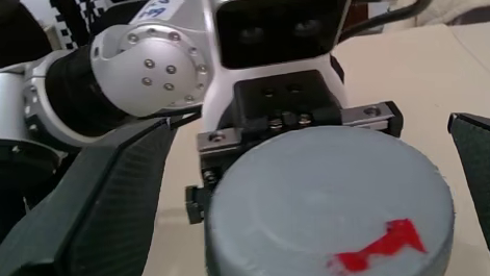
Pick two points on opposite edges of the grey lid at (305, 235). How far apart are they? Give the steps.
Physical span ≈ 4.4 cm
Edge pixels: (205, 235), (453, 235)
Span in the image = 453 - 205 = 248 px
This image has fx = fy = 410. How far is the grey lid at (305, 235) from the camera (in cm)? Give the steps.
Depth = focal length · physical span / span in the image = 410 · 4.4 / 248 = 7.3 cm
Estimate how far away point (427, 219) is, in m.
0.070
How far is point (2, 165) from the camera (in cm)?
24.1
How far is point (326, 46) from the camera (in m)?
0.148
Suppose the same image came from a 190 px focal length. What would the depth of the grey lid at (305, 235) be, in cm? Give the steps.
Depth = focal length · physical span / span in the image = 190 · 4.4 / 248 = 3.4 cm
